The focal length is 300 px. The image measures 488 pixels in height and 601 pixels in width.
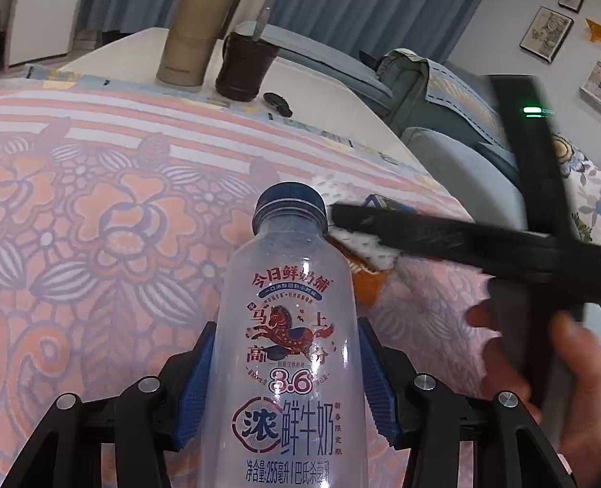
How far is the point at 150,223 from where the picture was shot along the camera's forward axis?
6.46 inches

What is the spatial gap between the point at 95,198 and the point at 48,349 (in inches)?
4.10

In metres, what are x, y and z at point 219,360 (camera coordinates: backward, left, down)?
(-0.093, 0.027, 0.040)

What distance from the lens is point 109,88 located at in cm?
26.6

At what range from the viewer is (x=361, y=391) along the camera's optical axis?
93 millimetres

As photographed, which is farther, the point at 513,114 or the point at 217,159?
the point at 217,159

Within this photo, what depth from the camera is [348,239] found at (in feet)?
0.596

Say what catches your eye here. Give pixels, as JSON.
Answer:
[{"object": "empty clear milk bottle", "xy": [284, 368]}]

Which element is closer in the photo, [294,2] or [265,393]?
[265,393]

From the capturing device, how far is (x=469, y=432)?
0.060 m

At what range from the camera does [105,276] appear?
0.127 m

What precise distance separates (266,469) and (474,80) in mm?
2253

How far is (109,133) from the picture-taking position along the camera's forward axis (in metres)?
0.206

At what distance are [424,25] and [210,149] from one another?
245.0 cm

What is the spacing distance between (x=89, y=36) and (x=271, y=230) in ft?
7.878

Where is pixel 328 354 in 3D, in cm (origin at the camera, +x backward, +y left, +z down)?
(-9.2, -0.9, 3.6)

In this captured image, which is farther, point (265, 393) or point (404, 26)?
point (404, 26)

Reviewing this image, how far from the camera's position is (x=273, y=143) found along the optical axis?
30.7 centimetres
